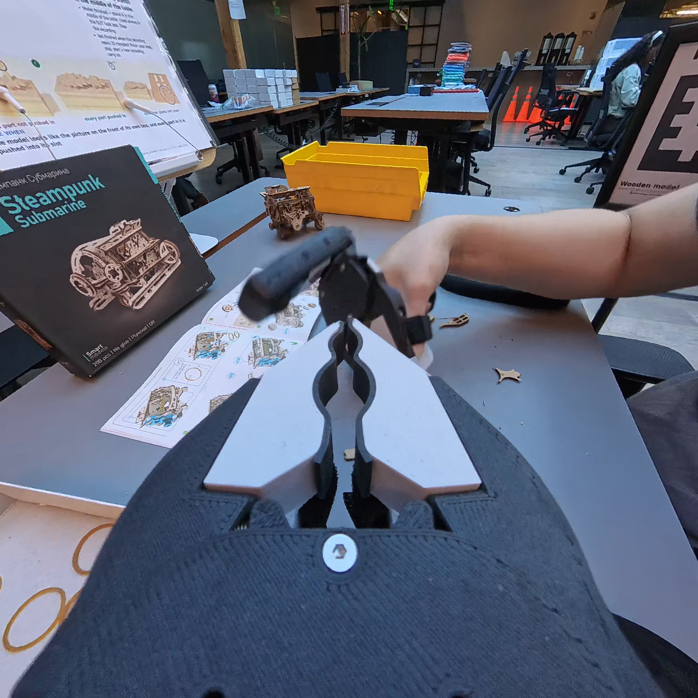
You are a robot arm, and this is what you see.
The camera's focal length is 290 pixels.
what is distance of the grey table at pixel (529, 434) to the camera About 26.0 cm from the camera.
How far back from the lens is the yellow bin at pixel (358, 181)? The depth is 58.6 cm.
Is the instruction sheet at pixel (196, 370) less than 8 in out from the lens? no
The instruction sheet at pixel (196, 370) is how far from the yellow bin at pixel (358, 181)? Just about 48.8 cm.
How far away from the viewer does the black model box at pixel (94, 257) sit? Depth: 29.1 cm.
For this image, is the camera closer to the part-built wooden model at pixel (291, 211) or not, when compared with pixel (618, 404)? no
